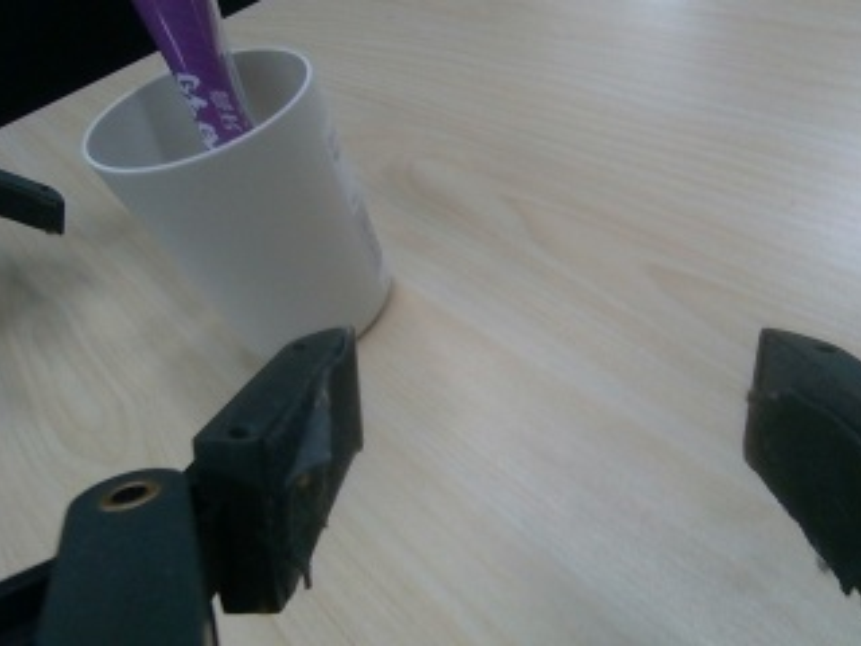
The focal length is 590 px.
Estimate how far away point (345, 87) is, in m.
0.40
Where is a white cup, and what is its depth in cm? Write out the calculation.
Location: (248, 208)
Opposite edges: (160, 243), (351, 169)
Apparent span = √((351 − 160)² + (243 − 169)²) = 205 px
Physical span ≈ 6.7 cm
Distance = focal length × physical span / apparent span = 590 × 6.7 / 205 = 19.3 cm
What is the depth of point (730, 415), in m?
0.19
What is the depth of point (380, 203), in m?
0.30
